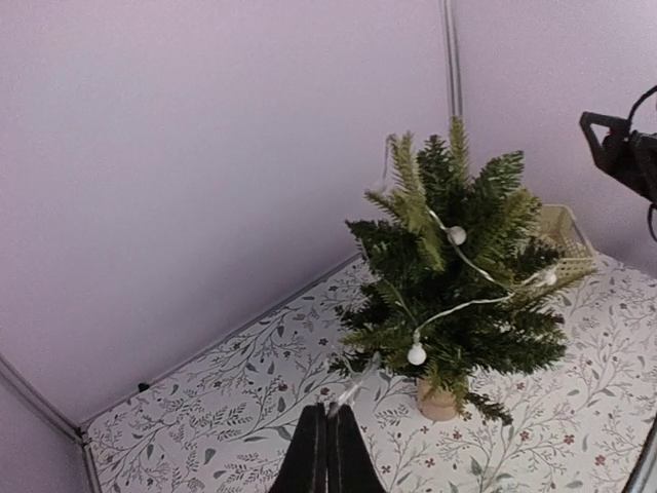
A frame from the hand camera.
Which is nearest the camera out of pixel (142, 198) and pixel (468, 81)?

Pixel (142, 198).

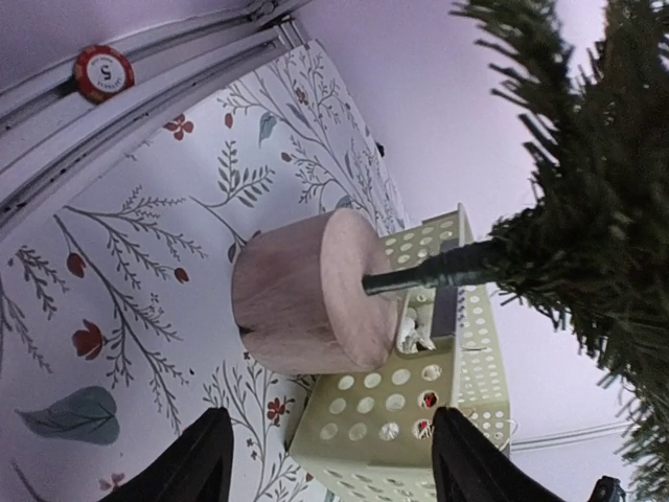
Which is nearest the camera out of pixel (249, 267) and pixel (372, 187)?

Pixel (249, 267).

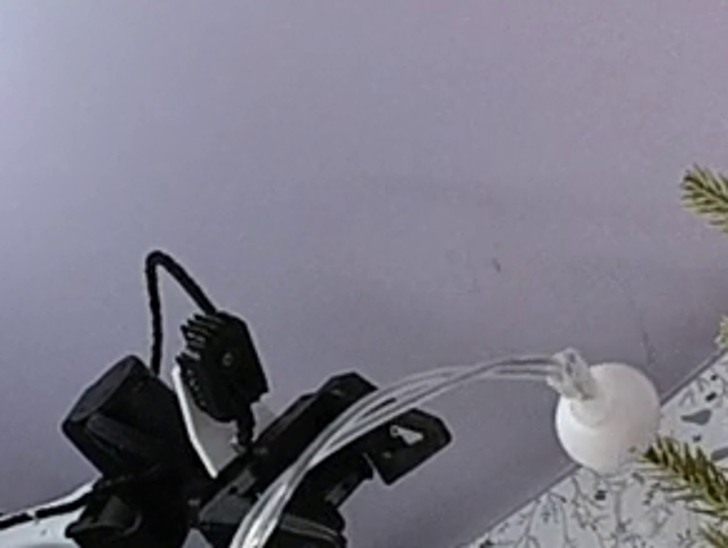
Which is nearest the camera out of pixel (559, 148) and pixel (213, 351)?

Pixel (213, 351).

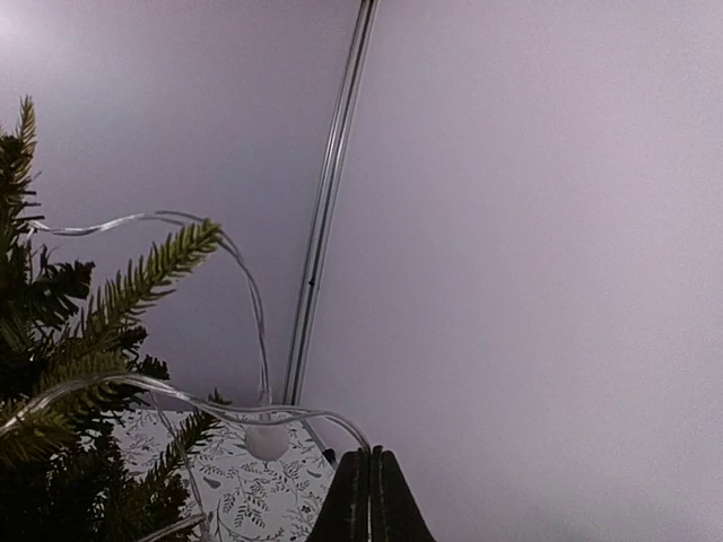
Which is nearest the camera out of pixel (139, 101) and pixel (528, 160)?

Pixel (528, 160).

